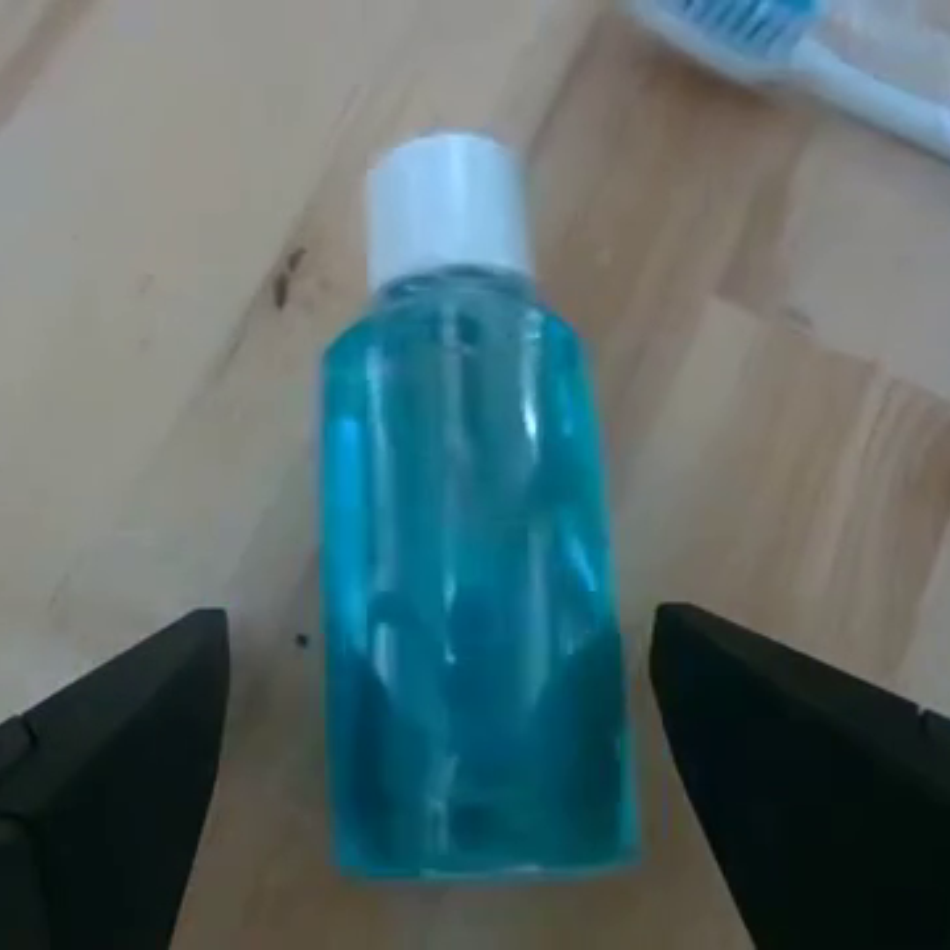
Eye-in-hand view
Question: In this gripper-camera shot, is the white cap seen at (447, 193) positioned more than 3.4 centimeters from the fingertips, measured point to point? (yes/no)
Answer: Yes.

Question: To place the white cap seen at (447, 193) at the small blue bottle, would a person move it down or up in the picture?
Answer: Down.

